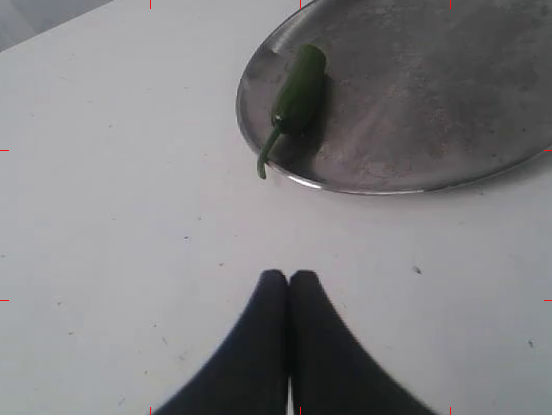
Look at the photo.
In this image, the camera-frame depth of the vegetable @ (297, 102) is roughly 325 mm.
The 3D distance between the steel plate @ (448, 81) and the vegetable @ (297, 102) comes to 97 mm.
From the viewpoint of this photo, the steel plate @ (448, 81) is 319 mm away.
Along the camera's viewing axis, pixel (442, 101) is 309 mm out.
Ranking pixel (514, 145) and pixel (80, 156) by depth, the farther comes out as pixel (80, 156).
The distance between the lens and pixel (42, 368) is 271 mm.
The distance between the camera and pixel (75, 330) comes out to 281 mm.
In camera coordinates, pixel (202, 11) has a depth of 528 mm.
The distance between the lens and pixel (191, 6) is 548 mm.
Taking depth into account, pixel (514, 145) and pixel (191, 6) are 403 mm apart.
